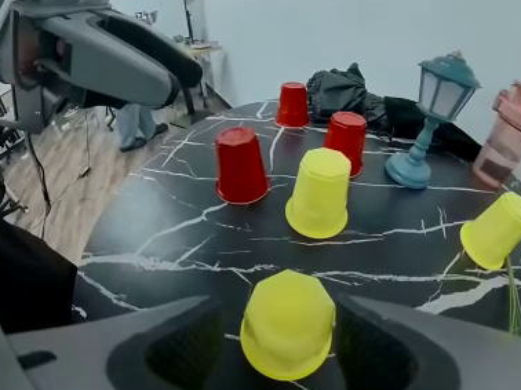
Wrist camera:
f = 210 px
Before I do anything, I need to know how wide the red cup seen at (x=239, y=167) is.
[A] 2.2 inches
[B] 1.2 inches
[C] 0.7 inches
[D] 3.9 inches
[A] 2.2 inches
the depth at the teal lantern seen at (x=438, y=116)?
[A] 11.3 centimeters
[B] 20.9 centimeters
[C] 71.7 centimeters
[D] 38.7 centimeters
[B] 20.9 centimeters
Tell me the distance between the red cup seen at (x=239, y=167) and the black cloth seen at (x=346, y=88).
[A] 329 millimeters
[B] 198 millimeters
[A] 329 millimeters
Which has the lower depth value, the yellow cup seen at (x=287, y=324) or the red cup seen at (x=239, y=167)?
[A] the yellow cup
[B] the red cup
[A] the yellow cup
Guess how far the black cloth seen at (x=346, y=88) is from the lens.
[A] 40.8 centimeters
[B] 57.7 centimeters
[A] 40.8 centimeters
